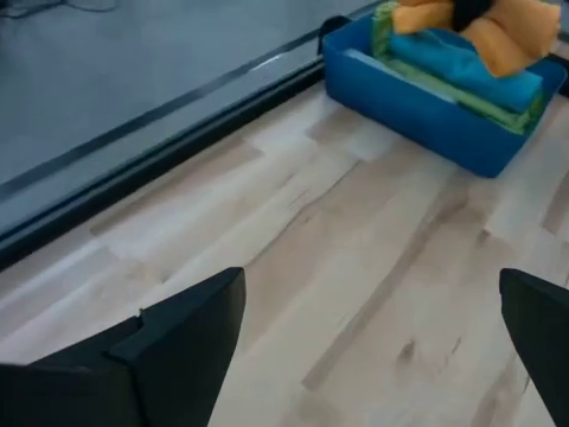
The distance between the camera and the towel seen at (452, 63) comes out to 47.2 centimeters.
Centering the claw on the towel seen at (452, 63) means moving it 12.8 centimeters right and 7.3 centimeters up.
